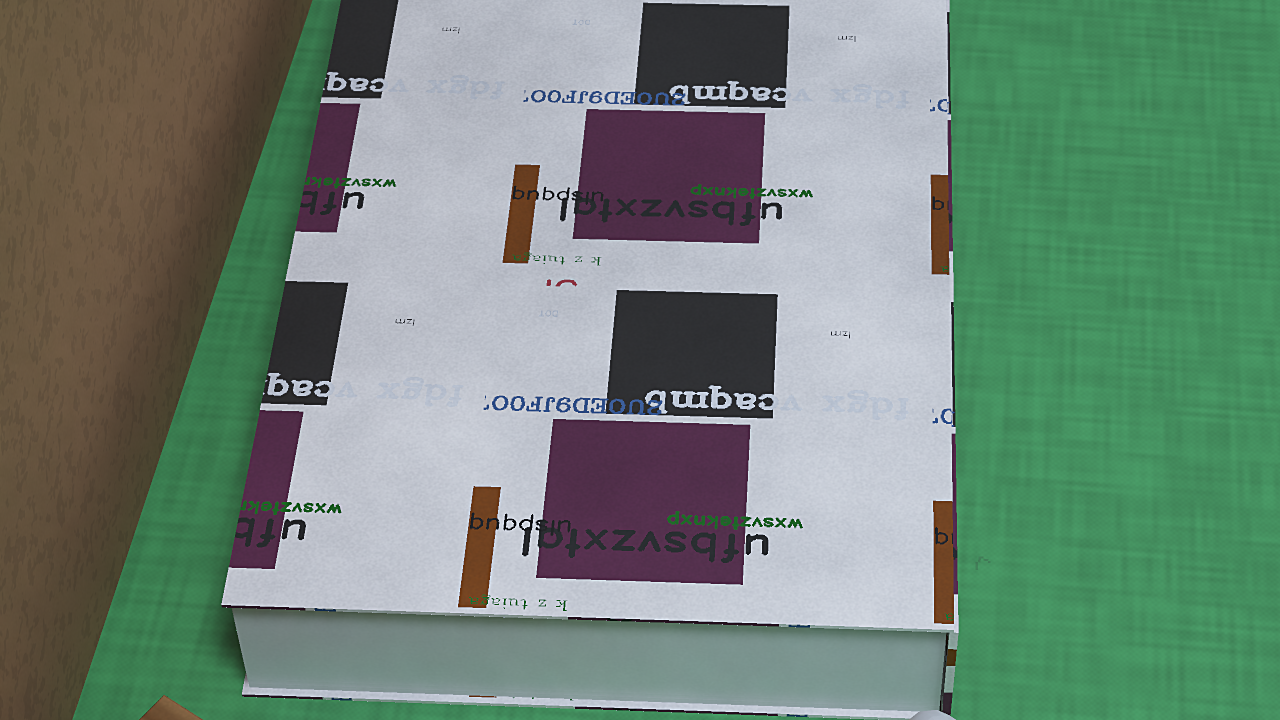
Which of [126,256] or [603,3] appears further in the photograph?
[603,3]

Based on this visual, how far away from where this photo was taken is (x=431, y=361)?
68.5 centimetres

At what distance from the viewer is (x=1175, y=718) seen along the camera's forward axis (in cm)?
65.4

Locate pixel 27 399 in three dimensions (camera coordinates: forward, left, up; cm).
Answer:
(61.0, 13.1, -0.8)

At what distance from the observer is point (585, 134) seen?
73.6 cm

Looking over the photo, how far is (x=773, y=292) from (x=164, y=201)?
0.495 ft

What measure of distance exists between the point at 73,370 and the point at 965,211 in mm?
252

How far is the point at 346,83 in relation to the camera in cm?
75.1

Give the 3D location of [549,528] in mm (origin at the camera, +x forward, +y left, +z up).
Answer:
(650, 21, -39)

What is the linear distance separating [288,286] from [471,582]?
104mm

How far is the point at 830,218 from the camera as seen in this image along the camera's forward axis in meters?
0.71

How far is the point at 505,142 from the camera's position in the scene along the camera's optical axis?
73.5 cm

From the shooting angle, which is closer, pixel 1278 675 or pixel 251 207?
pixel 1278 675

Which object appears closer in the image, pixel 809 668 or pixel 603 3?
pixel 809 668

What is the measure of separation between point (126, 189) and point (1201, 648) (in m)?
0.27

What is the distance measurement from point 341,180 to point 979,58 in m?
0.19

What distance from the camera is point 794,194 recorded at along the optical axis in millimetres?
719

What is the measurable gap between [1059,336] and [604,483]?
0.14 m

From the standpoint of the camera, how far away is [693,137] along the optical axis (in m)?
0.73

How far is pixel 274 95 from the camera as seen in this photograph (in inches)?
31.28

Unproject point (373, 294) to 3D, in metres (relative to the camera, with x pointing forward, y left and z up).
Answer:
(0.700, 0.066, 0.016)
